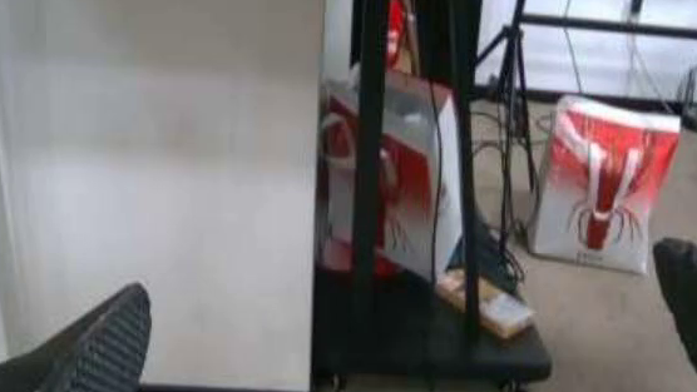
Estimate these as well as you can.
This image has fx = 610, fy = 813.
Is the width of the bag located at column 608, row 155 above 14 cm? Yes
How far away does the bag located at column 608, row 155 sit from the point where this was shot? 148 cm
